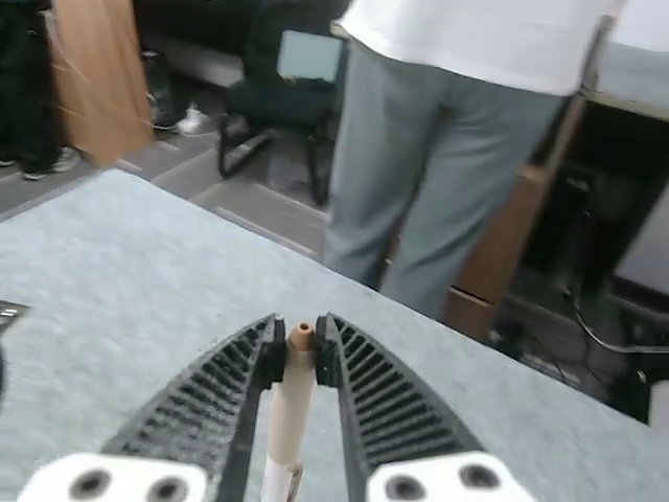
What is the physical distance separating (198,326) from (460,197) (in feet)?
1.487

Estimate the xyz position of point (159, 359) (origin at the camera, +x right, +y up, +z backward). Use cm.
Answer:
(-16.8, -11.2, -47.2)

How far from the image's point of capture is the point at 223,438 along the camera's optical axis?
8.3 cm

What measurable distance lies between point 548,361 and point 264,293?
3.335 feet

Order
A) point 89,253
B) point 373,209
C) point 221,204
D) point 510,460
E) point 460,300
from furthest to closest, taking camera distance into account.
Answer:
point 221,204 → point 460,300 → point 373,209 → point 89,253 → point 510,460

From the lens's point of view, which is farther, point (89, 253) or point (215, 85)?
point (215, 85)

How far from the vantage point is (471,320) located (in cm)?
126.4

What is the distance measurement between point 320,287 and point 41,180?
1.598 meters

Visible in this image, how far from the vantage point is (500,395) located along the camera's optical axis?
46.6 centimetres

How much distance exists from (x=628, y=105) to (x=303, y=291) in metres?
0.922

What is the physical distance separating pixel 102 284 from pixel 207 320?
0.440 ft

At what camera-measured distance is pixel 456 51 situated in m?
0.583

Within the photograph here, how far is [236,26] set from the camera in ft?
6.378

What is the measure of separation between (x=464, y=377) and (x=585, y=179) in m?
1.012

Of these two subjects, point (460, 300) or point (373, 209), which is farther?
point (460, 300)

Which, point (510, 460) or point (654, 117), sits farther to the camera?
point (654, 117)

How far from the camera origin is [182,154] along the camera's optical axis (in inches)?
76.46

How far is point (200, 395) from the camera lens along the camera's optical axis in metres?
0.094

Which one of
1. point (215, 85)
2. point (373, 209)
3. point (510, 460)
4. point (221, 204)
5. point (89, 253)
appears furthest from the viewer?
point (215, 85)

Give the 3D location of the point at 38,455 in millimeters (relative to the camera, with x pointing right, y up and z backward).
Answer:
(-242, -174, -395)

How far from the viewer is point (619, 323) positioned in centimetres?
138.8

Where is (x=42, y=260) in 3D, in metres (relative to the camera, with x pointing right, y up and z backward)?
(-0.339, -0.017, -0.564)

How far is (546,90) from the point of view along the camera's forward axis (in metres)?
0.604
